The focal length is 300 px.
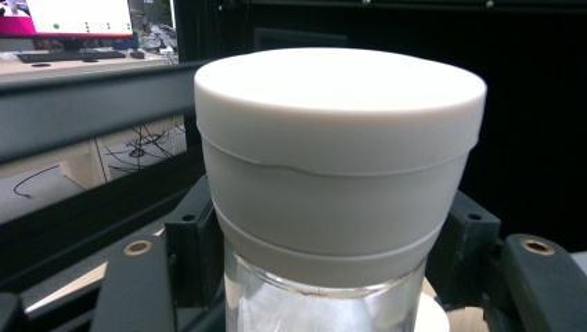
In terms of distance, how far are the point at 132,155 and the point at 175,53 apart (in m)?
0.822

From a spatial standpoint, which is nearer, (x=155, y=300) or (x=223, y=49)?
(x=155, y=300)

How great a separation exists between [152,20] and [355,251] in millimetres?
2154

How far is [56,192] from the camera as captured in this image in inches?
66.75

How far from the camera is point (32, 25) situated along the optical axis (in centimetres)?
144.0

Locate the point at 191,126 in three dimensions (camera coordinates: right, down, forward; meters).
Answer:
(-0.550, -0.216, 1.621)

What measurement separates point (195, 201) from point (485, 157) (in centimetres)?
110.3

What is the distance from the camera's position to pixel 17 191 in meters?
1.690

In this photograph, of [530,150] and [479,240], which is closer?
[479,240]

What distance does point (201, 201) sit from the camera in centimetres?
8.1

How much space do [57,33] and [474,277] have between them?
200.5 centimetres

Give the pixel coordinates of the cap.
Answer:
(339, 139)

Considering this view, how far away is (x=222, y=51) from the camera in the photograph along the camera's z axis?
4.831 feet

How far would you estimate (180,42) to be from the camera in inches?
56.54

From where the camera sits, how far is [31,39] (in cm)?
147.7

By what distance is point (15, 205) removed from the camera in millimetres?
1576

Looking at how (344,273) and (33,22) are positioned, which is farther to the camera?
(33,22)

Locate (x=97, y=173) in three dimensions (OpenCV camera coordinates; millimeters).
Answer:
(-1012, 36, 1541)
